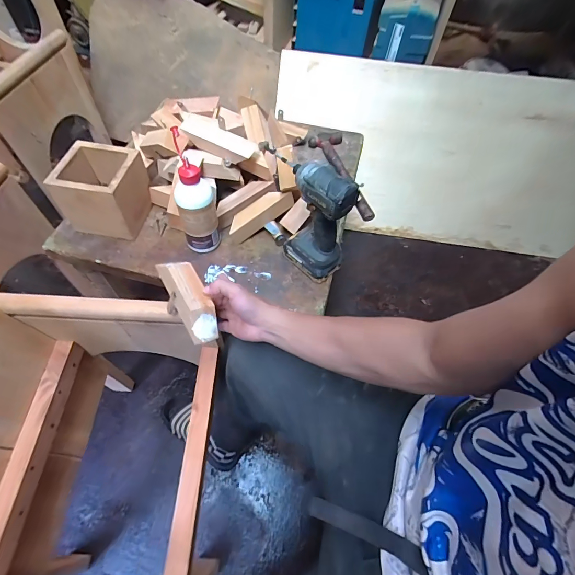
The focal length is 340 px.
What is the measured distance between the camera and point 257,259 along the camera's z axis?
28.34 inches

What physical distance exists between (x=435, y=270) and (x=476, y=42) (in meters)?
1.786

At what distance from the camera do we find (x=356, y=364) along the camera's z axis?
45.5cm

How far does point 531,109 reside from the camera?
1318 mm

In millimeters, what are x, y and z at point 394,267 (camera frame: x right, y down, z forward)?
(439, -81, 1402)

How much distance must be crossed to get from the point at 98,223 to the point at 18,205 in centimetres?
30.8

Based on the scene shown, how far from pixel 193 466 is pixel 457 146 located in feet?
4.808

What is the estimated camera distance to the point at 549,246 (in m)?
1.507

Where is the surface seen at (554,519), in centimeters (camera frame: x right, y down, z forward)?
(19.7, 17.1, 25.4)

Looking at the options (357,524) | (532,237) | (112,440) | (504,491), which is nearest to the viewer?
(504,491)

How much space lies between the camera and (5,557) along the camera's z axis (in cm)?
53.9

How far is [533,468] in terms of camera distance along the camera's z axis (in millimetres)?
282

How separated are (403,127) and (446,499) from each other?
138.0cm

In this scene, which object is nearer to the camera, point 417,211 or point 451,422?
point 451,422

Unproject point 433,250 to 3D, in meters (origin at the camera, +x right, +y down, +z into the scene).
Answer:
(0.636, -0.161, 1.486)

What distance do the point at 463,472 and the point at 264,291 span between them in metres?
0.437

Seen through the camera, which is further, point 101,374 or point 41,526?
point 101,374

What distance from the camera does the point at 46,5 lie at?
1.120 meters

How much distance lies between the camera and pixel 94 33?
4.834 ft

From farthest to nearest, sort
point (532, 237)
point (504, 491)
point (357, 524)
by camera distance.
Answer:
point (532, 237)
point (357, 524)
point (504, 491)

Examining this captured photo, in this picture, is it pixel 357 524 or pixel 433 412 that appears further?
pixel 433 412

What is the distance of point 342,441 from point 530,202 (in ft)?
4.840

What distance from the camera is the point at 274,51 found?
54.97 inches
